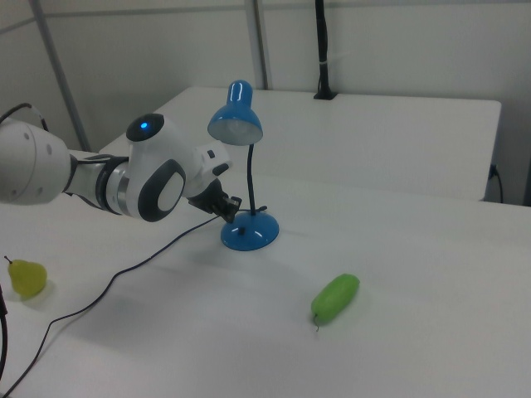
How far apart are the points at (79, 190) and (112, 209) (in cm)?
6.4
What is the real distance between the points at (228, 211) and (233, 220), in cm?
4.1
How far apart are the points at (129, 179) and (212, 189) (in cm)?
19.7
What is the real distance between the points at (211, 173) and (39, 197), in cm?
35.7
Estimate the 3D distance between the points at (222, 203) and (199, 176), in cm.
11.5
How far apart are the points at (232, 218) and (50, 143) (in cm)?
51.9
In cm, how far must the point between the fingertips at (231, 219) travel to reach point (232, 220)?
1.5
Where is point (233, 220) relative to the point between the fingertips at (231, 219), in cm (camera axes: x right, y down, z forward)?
0.7, 0.1, -1.9
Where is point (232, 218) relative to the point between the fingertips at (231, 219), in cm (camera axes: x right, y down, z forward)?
0.5, -0.3, -2.3
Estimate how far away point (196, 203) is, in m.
1.004
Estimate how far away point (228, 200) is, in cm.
103.5
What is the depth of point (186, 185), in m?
0.932
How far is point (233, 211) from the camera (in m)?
1.053
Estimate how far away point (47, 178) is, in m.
0.646
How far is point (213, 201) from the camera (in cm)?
100.8
